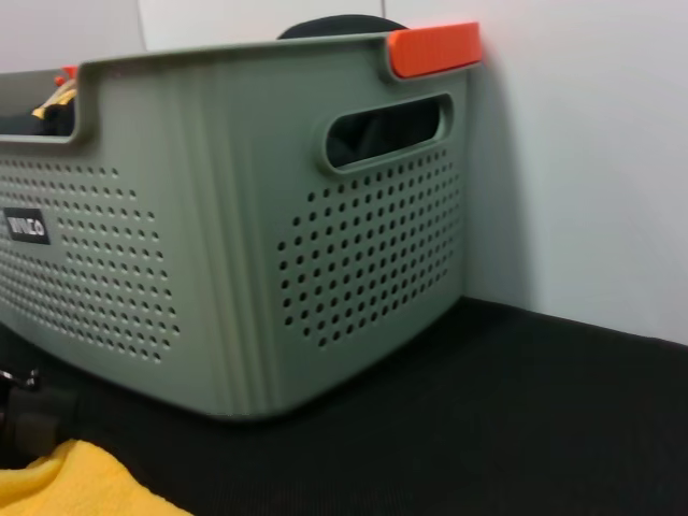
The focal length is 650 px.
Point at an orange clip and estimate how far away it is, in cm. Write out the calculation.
Location: (432, 48)
Edges: (431, 27), (437, 72)
Apparent size = √((437 − 431)² + (72 − 27)²) = 45 px
Actual size ≈ 2.7 cm
Distance = focal length × actual size / apparent size = 650 × 2.7 / 45 = 39.0 cm
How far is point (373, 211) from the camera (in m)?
0.41
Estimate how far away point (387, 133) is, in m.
0.44
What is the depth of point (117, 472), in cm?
35.1
